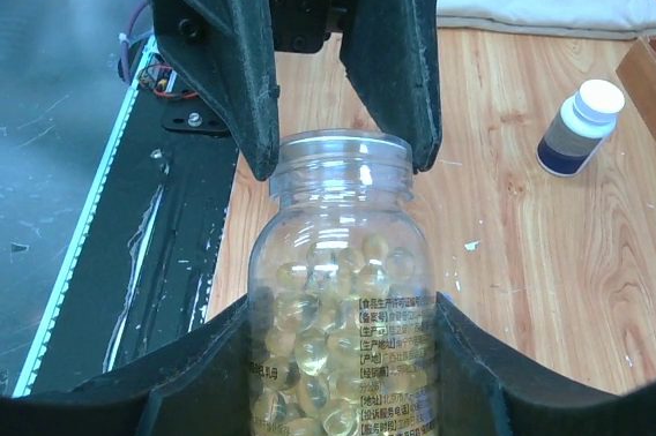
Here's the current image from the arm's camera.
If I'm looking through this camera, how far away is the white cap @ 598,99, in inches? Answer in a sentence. The estimated depth of the white cap @ 598,99 from the camera is 15.0 in.
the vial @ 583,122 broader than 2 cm yes
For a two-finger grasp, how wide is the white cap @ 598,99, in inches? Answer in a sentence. To grasp the white cap @ 598,99, the gripper must open about 1.5 in.
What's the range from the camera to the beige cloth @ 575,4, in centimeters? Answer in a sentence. In this image, the depth of the beige cloth @ 575,4 is roughly 53.8 cm.
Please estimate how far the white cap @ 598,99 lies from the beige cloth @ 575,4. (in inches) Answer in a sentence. The estimated distance from the beige cloth @ 575,4 to the white cap @ 598,99 is 9.3 in.
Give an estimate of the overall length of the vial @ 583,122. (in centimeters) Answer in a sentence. In the real world, the longest dimension of the vial @ 583,122 is about 9.5 cm.
